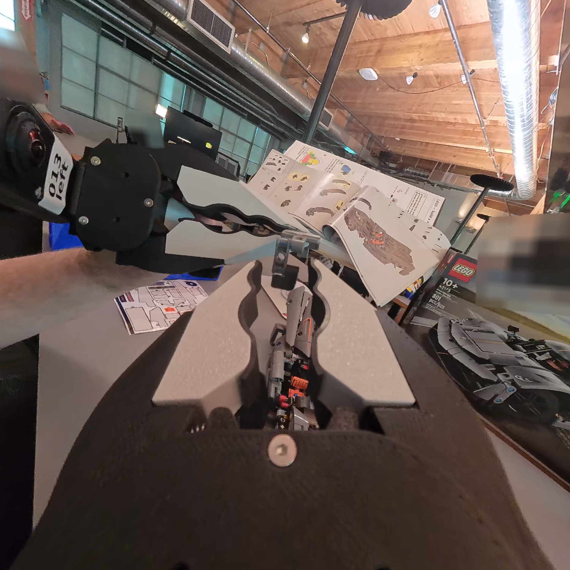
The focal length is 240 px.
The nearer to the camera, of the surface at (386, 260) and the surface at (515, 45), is the surface at (386, 260).
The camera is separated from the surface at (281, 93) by 4.79 meters.
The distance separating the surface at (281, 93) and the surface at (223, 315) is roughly 6.08 meters.
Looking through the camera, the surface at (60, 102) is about 4.82 meters away.
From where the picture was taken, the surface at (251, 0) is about 3.61 meters away.
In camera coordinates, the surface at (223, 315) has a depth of 0.09 meters.
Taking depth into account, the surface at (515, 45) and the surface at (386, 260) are 2.77 meters apart.
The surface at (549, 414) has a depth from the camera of 0.40 meters.
